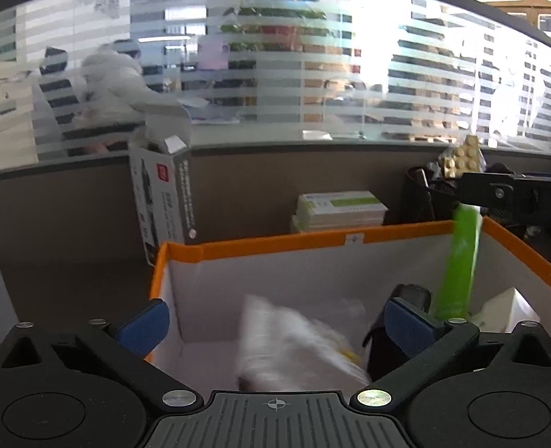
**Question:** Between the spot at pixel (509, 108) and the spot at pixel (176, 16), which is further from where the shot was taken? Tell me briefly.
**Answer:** The spot at pixel (509, 108).

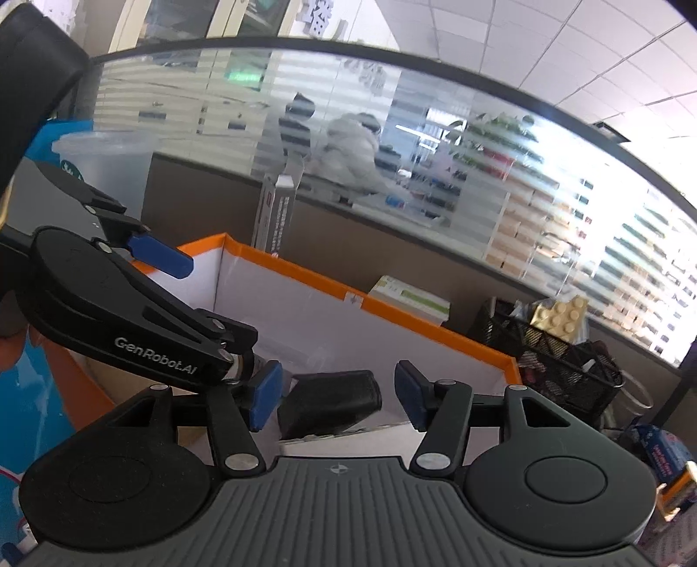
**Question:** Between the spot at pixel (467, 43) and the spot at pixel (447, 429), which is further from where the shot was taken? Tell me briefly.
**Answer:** The spot at pixel (467, 43).

